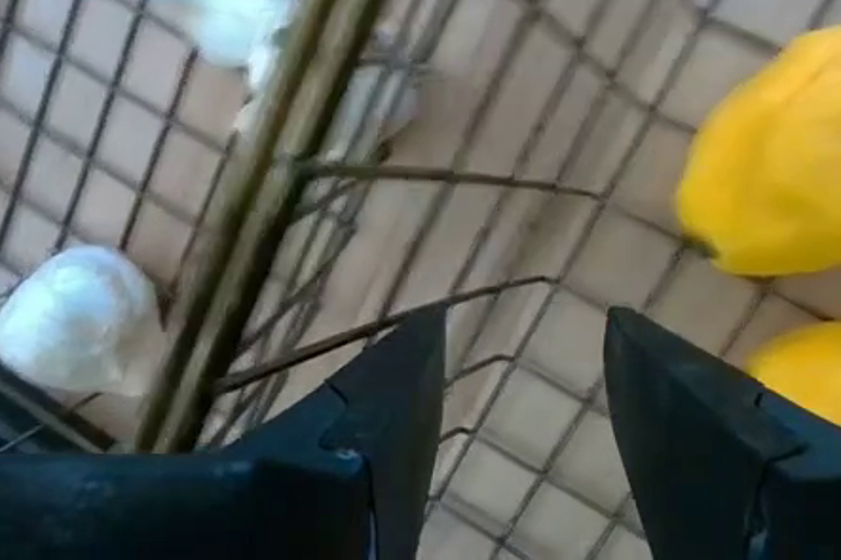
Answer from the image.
**Question:** Does moving the whitish garlic bulb @ (78, 335) to where the yellow lemon @ (838, 145) is mean moving it farther from the camera or closer to the camera?
**Answer:** closer

**Question:** Which way across the photo must the yellow lemon @ (838, 145) be dragged so that it reaches the whitish garlic bulb @ (78, 335)? Answer right or left.
**Answer:** left

**Question:** In the image, to move the yellow lemon @ (838, 145) to the whitish garlic bulb @ (78, 335), is the direction down or up?
**Answer:** down

